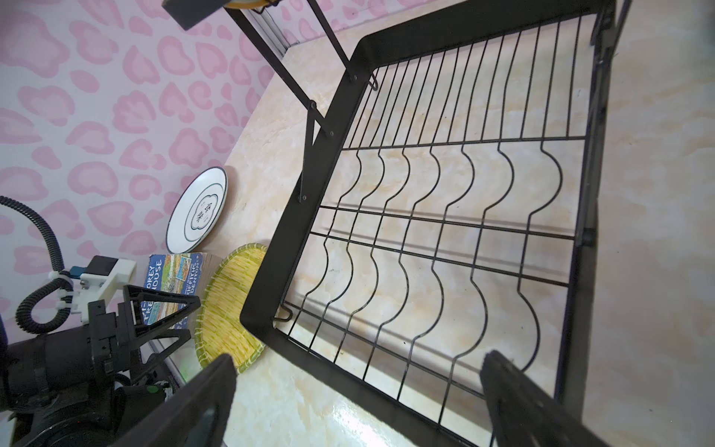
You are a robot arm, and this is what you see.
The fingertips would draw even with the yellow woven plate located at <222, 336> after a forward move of 20.5 cm.
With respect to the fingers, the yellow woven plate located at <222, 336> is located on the left.
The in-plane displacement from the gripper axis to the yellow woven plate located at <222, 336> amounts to 19.6 cm left and 22.1 cm down.
